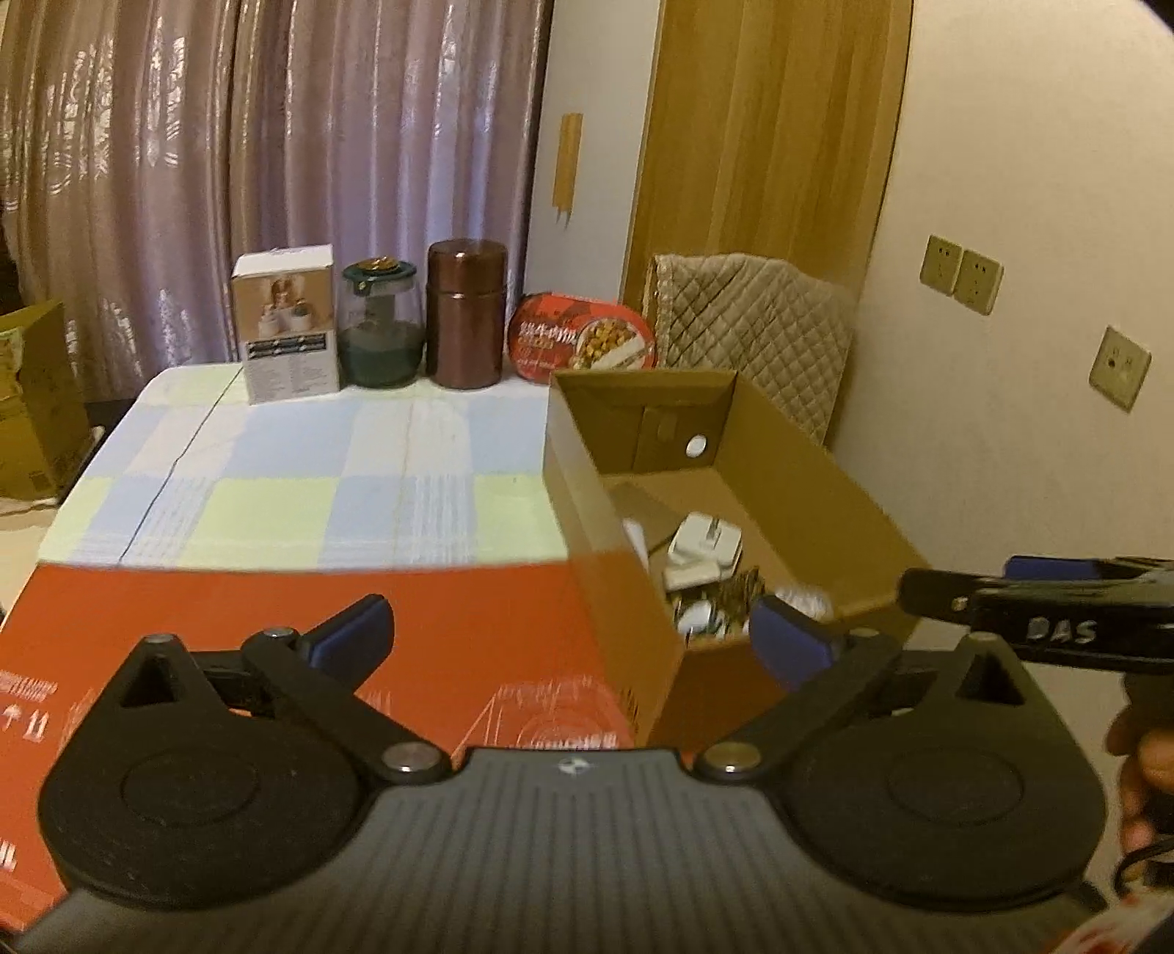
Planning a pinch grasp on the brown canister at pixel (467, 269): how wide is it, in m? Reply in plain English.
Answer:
From the image, the width of the brown canister at pixel (467, 269) is estimated at 0.103 m.
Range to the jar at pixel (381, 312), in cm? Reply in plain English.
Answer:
The distance from the camera to the jar at pixel (381, 312) is 66.4 cm.
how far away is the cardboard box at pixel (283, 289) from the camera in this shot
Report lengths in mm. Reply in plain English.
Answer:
The z-distance from the camera to the cardboard box at pixel (283, 289) is 585 mm.
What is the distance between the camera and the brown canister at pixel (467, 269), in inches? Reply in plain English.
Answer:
Looking through the camera, the brown canister at pixel (467, 269) is about 25.9 in away.
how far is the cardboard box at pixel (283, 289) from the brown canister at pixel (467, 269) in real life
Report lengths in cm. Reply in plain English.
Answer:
The vector from the brown canister at pixel (467, 269) to the cardboard box at pixel (283, 289) has a length of 23.5 cm.
